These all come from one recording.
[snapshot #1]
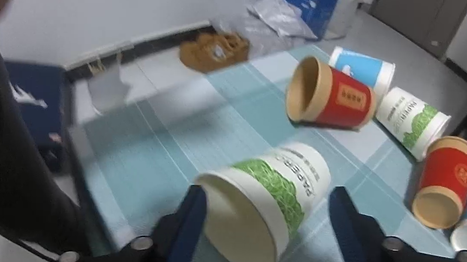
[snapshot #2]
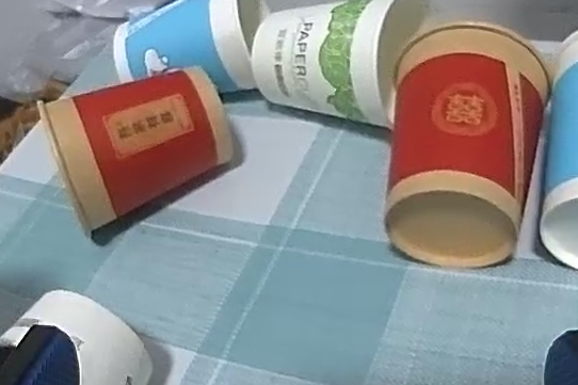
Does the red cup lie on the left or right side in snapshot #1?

right

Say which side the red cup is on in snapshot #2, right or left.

left

